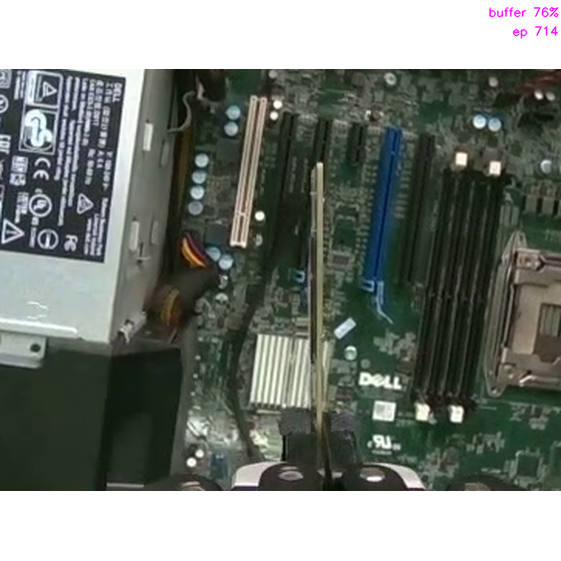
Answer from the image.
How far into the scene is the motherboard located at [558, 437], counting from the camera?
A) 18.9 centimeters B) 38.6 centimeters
B

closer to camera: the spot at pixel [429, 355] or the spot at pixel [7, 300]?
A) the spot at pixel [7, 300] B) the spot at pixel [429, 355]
A

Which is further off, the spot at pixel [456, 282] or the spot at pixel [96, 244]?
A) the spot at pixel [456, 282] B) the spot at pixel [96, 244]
A

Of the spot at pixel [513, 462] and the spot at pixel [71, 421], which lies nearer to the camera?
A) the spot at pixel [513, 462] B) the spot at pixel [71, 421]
B

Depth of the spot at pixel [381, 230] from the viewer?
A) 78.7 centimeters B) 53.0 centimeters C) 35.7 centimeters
C

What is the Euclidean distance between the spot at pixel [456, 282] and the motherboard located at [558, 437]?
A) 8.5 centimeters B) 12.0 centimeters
B

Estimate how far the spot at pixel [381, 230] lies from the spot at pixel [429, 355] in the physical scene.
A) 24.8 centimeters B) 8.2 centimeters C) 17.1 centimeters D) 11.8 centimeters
B

